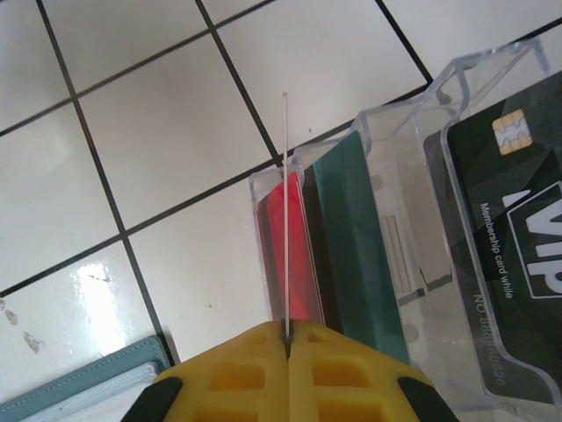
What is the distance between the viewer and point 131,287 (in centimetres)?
19.6

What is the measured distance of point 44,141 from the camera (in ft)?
0.720

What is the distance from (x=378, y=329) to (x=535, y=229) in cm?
5.6

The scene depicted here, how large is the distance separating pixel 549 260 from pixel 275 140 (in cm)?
14.5

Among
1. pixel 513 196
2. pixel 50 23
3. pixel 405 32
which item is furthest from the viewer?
pixel 50 23

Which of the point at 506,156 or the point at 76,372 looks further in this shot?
the point at 76,372

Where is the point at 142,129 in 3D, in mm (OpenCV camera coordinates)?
(-85, -52, 213)

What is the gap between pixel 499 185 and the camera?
102mm

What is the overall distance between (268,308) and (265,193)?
2.47 inches

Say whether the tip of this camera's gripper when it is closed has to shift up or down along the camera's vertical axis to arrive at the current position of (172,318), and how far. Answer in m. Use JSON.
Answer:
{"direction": "down", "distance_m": 0.023}

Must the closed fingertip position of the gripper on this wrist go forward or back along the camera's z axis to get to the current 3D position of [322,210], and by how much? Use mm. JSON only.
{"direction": "forward", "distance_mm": 52}

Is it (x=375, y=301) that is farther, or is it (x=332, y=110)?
(x=332, y=110)

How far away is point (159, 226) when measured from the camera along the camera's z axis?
20.1cm

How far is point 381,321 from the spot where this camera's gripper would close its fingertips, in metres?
0.040

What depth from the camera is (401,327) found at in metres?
0.110

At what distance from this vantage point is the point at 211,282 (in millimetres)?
191

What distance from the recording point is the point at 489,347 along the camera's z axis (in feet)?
0.339

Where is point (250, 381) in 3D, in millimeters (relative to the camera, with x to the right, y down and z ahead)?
(-6, 34, 71)

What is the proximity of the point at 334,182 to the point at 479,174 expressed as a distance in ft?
0.168

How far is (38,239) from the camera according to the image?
8.16 inches

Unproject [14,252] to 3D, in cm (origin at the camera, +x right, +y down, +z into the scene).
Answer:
(-16.1, 2.3, 20.7)

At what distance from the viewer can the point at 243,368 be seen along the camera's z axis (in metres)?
0.071

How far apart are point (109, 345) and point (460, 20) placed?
27.6cm

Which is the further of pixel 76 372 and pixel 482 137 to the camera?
pixel 76 372

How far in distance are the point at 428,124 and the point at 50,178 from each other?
0.711 feet

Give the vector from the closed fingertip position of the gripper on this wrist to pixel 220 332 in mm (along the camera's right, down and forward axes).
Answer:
(-34, 29, 93)

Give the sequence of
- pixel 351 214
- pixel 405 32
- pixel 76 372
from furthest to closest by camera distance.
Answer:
pixel 405 32 > pixel 76 372 > pixel 351 214
